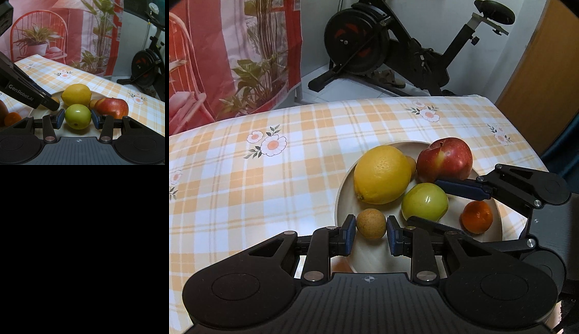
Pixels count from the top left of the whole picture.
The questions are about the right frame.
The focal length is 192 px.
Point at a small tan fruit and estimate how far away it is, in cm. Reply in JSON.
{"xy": [369, 224], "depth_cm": 15.2}
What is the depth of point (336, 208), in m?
0.18
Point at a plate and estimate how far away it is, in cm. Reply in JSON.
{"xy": [346, 190], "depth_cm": 19.2}
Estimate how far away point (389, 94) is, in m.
1.21
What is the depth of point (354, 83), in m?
1.23
